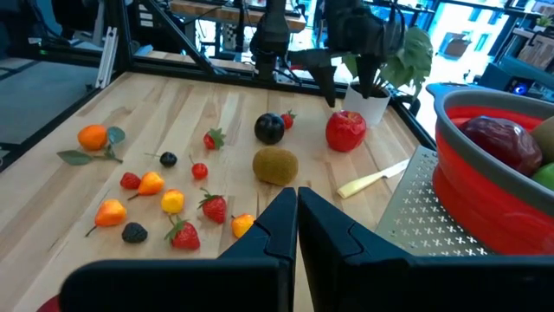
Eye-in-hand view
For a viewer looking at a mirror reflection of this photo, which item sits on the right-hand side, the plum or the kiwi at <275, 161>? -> the kiwi
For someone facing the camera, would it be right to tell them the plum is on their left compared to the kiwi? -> yes
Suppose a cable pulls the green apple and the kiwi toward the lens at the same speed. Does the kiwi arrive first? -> no
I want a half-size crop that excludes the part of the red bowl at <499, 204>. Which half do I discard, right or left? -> right
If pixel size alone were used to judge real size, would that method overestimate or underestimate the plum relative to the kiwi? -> overestimate
